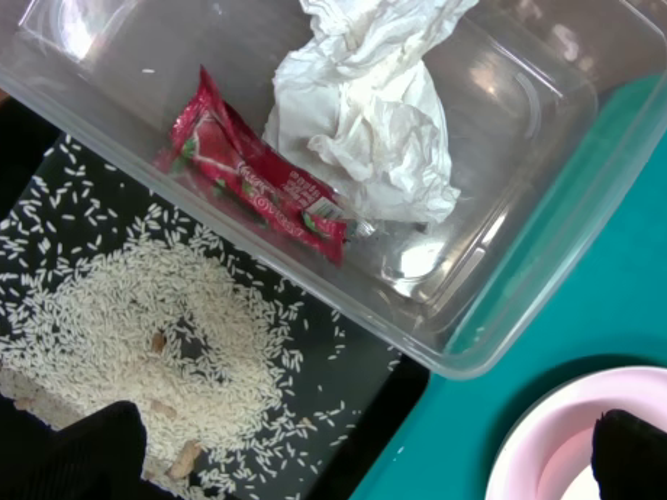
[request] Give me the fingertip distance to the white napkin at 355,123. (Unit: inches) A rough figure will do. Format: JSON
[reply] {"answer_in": 8}
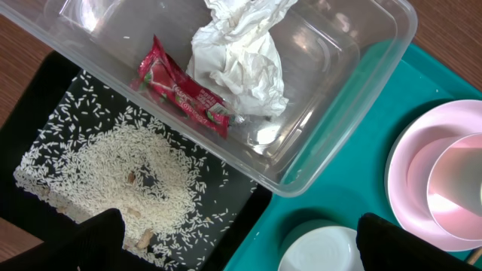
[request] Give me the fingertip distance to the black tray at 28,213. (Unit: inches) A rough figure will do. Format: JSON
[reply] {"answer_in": 13}
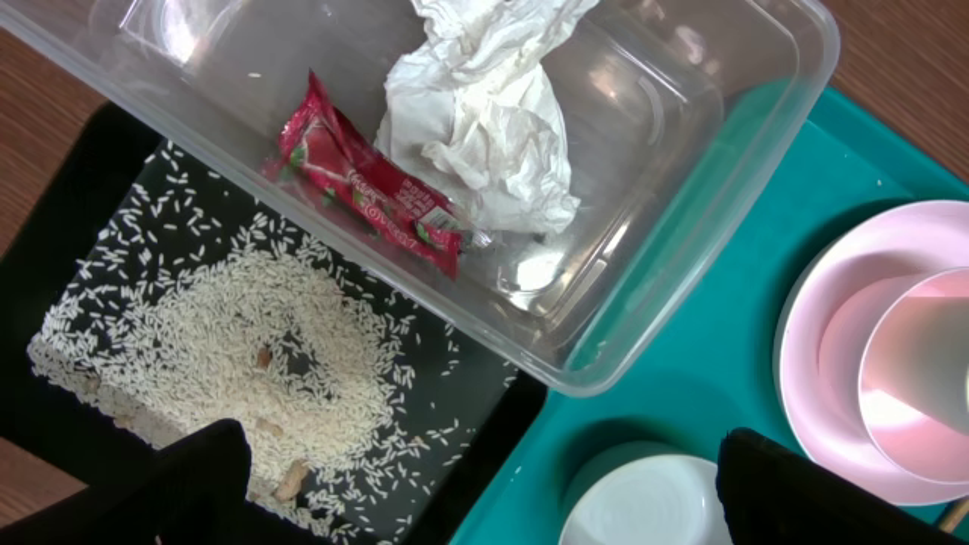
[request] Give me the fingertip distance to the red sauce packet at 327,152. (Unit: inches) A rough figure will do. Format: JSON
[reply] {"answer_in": 8}
